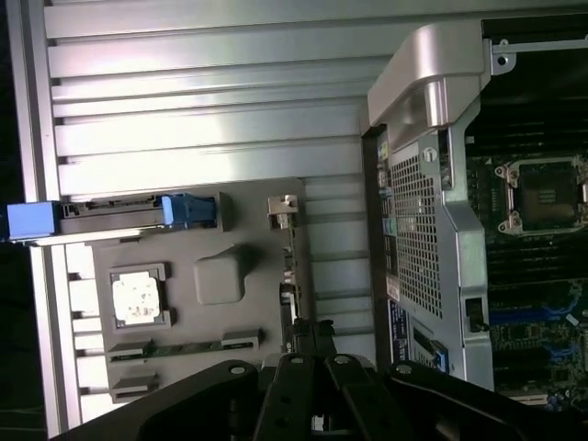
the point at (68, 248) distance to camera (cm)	37.0
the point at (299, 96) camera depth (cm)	36.8
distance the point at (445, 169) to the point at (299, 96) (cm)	19.6
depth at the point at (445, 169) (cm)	22.1
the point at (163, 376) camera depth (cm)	36.7
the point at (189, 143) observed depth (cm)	36.8
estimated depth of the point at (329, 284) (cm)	37.5
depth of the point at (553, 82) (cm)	29.5
